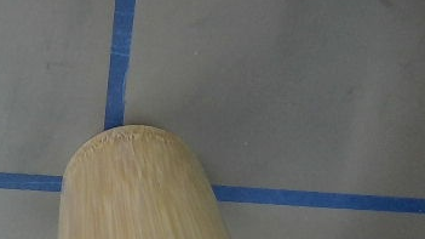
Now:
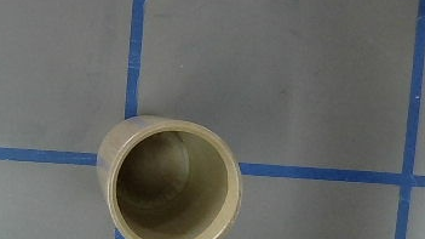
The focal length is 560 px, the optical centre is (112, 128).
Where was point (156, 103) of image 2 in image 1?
[153, 108]
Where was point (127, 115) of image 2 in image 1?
[108, 125]
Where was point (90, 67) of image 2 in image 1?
[50, 53]
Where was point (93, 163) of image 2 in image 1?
[57, 188]
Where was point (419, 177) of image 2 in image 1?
out of view
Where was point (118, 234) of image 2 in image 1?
out of view
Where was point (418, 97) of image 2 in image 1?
out of view
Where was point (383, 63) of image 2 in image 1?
out of view
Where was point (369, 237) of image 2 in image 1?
out of view
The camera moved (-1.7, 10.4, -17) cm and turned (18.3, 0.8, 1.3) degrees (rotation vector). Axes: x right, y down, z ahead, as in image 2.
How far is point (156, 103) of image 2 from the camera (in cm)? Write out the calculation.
Same point in image 1: (153, 108)
Lens distortion: small
With the camera's turn undone = (153, 108) rotated by (-18.3, -0.8, -1.3) degrees = (148, 290)
Disparity in y = 290 - 103 = 187 px
Pixels from centre = 290 - 128 = 162 px
Depth = (focal length * move down - pixels from centre * move ahead) / disparity = (560 * 10.4 - 162 * (-17)) / 187 = (5824 - (-2754)) / 187 = 8578 / 187 = 45.9 cm
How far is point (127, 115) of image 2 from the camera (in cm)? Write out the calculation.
Same point in image 1: (108, 125)
Lens distortion: small
With the camera's turn undone = (108, 125) rotated by (-18.3, -0.8, -1.3) degrees = (102, 310)
Disparity in y = 310 - 115 = 195 px
Pixels from centre = 310 - 128 = 182 px
Depth = (focal length * move down - pixels from centre * move ahead) / disparity = (560 * 10.4 - 182 * (-17)) / 195 = (5824 - (-3094)) / 195 = 8918 / 195 = 45.7 cm
